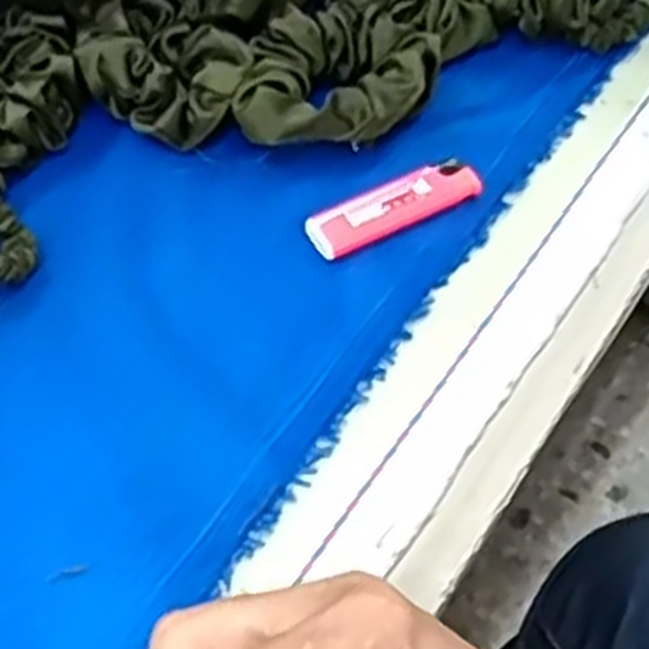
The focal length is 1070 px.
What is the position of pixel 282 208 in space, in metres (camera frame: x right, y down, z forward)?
(-0.019, -0.054, 0.496)

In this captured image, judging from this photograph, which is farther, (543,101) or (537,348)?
(543,101)

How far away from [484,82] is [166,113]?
0.548 ft

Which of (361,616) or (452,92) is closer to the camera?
(361,616)

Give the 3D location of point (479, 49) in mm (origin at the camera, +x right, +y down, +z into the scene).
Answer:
(81, -145, 556)

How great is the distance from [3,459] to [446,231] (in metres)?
0.216

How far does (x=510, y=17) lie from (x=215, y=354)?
0.240m

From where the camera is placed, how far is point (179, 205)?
50.2 cm

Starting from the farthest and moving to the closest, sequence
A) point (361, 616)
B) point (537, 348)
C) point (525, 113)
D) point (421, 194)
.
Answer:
point (525, 113) > point (421, 194) > point (537, 348) > point (361, 616)

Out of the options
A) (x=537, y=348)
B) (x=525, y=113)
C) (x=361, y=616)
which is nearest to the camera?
(x=361, y=616)

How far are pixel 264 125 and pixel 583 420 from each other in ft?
3.070

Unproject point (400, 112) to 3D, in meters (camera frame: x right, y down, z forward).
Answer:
(0.036, -0.100, 0.502)

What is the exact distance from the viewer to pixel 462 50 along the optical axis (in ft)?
1.808

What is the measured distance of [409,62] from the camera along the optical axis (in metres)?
0.499

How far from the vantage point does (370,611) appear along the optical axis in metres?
0.249

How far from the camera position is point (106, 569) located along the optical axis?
392 mm

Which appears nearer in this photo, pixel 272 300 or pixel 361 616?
pixel 361 616

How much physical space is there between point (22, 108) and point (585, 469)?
94.9 cm

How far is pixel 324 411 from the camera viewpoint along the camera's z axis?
43.0cm

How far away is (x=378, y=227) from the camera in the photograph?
0.482 metres

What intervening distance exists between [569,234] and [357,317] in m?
0.114

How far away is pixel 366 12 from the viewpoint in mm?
530

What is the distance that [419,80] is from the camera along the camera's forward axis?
499 mm
